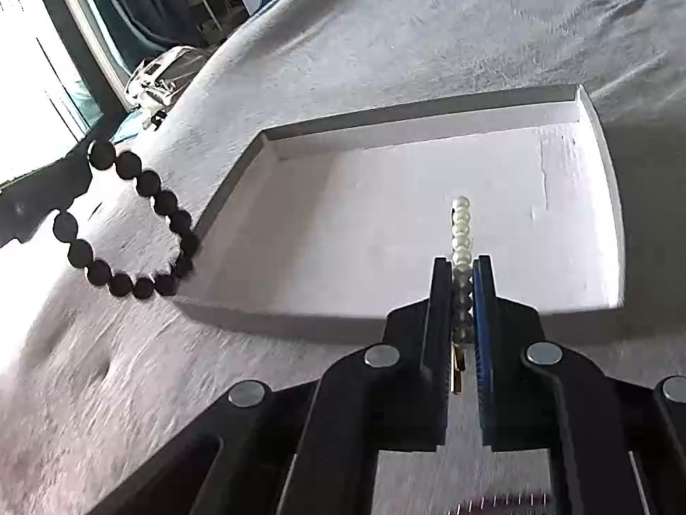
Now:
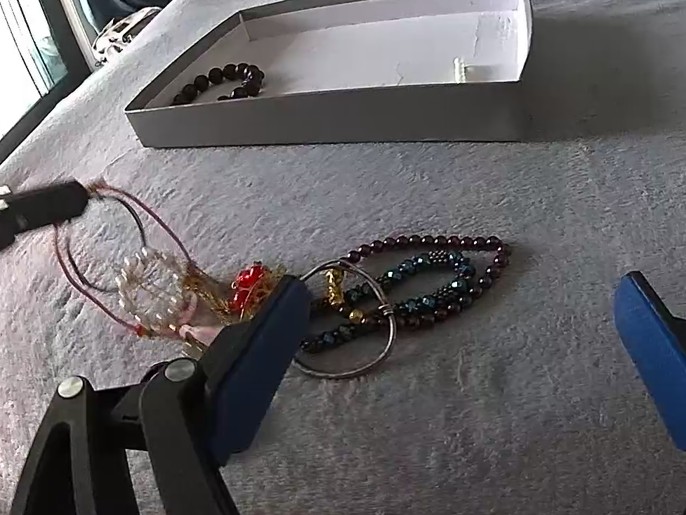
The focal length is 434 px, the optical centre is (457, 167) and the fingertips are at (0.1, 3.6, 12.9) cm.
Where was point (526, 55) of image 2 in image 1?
[623, 264]
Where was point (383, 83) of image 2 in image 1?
[449, 260]
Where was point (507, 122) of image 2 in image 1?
[600, 334]
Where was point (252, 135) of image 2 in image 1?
[315, 340]
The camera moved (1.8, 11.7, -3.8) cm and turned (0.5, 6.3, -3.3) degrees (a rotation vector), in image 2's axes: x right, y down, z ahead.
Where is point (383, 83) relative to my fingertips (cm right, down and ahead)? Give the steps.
Match in image 1: (449, 260)
Lens distortion: small
With the camera's turn undone = (449, 260) rotated by (-0.5, -6.3, 3.3) degrees = (395, 263)
Parallax in y = 263 - 83 = 180 px
Pixels from centre = 263 - 167 = 96 px
Depth = (focal length * move down - pixels from centre * move ahead) / parallax = (434 * 11.7 - 96 * (-3.8)) / 180 = (5077.8 - (-364.8)) / 180 = 5442.6 / 180 = 30.2 cm
Right of the camera ≈ -5.3 cm
Down from the camera ≈ -6.0 cm
Offset = (right, down, depth) - fingertips = (-5.3, -6.0, 30.2) - (0.1, 3.6, 12.9) = (-5.4, -9.6, 17.3) cm
Would closing now pinch that exact spot? no
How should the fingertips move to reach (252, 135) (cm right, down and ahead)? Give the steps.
Match in image 1: (315, 340)
Lens distortion: too large to triangulate
Depth ≈ 25.2 cm
Right of the camera ≈ -13.0 cm
Down from the camera ≈ -2.1 cm
Offset = (right, down, depth) - fingertips = (-13.0, -2.1, 25.2) - (0.1, 3.6, 12.9) = (-13.1, -5.7, 12.3) cm
Would closing now pinch that exact spot? no
